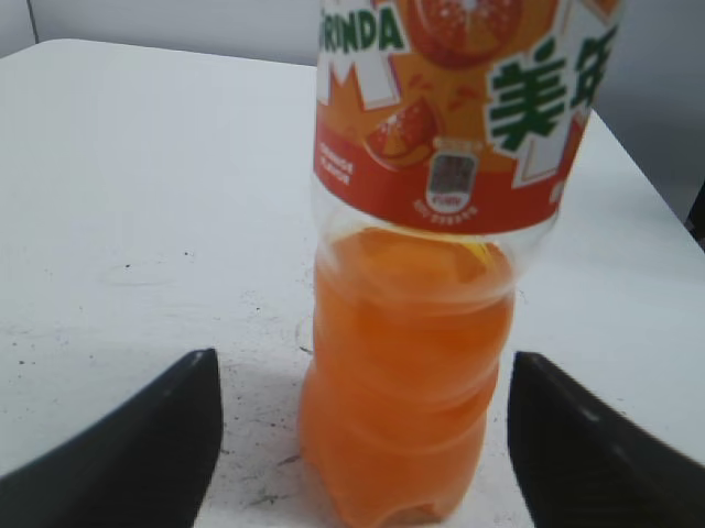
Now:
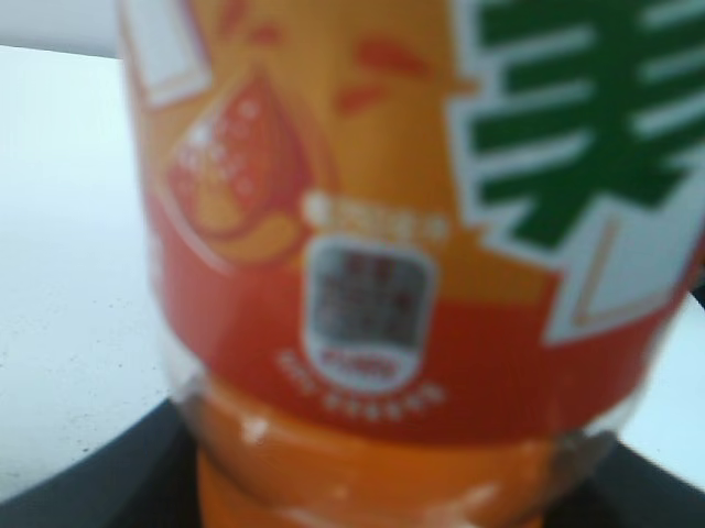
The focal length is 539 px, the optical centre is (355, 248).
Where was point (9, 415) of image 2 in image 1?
[205, 281]
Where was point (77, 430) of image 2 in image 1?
[247, 291]
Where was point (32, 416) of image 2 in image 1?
[219, 282]
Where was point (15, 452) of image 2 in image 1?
[213, 299]
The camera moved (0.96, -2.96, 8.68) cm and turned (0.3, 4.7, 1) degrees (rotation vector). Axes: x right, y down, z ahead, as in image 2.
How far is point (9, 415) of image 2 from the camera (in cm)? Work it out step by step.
Match in image 1: (205, 281)
Lens distortion: small
Corrected for the turn = (205, 281) rotated by (-0.3, -4.7, -1) degrees = (157, 288)
Parallax in x = 157 - 9 = 148 px
Pixels from centre = 157 - 355 = -198 px
Depth = (focal length * move right - pixels from centre * move ahead) / parallax = (539 * 0.96 - (-198) * 8.68) / 148 = (517.44 - (-1718.64)) / 148 = 2236.08 / 148 = 15.1 cm
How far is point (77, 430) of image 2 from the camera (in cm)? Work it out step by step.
Match in image 1: (247, 291)
Lens distortion: small
Corrected for the turn = (247, 291) rotated by (-0.3, -4.7, -1) degrees = (201, 297)
Parallax in y = 297 - 430 = -133 px
Pixels from centre = 297 - 248 = 49 px
Depth = (focal length * move down - pixels from centre * move ahead) / parallax = (539 * (-2.96) - 49 * 8.68) / (-133) = (-1595.44 - 425.32) / (-133) = -2020.76 / (-133) = 15.2 cm
